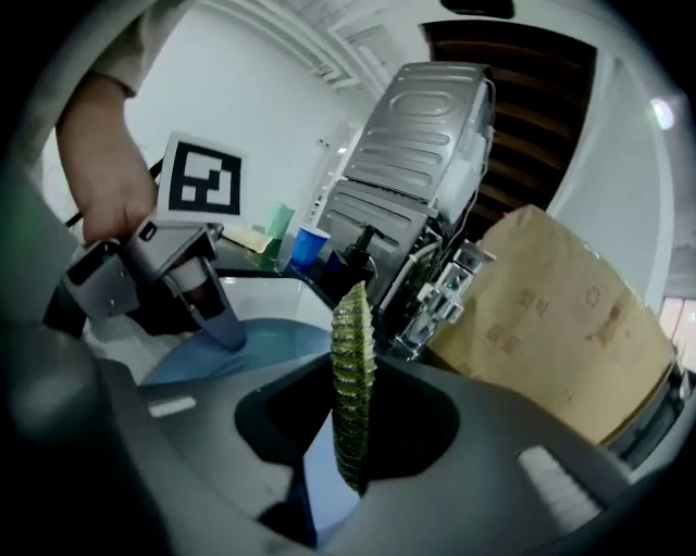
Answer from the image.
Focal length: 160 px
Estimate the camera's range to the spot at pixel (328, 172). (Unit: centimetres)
Roughly 214.5 centimetres from the viewpoint.

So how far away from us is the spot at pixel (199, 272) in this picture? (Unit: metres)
It's roughly 0.095 metres from the lens.

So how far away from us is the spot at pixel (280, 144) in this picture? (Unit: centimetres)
The spot at pixel (280, 144) sits about 155.2 centimetres away.

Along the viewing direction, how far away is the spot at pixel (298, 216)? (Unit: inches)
About 87.7 inches.

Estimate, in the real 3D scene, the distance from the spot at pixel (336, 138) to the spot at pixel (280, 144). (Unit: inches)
roughly 33.1 inches

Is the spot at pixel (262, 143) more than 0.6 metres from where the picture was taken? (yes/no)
Yes.

